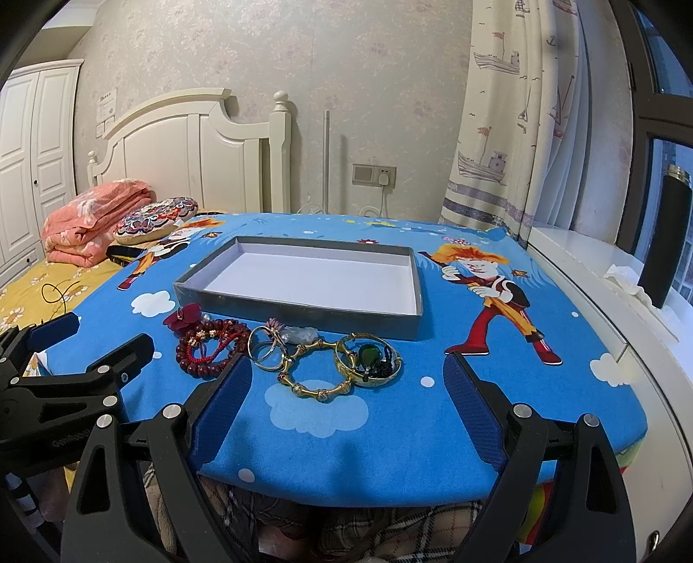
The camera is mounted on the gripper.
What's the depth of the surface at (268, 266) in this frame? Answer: 0.392 metres
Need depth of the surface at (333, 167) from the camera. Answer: 1.024 metres
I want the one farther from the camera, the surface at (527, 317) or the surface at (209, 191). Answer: The surface at (209, 191)
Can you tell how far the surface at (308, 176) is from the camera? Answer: 1.052 metres
